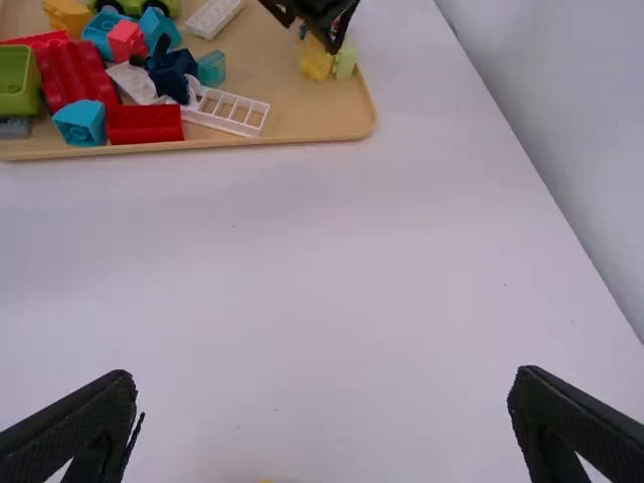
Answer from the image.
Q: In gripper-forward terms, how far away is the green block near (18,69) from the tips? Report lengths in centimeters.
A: That'd be 31.3 centimeters.
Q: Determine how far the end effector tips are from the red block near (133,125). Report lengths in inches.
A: The fingertips are 13.4 inches from the red block near (133,125).
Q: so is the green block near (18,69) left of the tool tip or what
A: Yes
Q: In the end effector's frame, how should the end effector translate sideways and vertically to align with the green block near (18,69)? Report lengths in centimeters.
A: In the gripper frame, pointing the fingers straight at the green block near (18,69) calls for a shift of 27.5 centimeters to the left and 6.2 centimeters up.
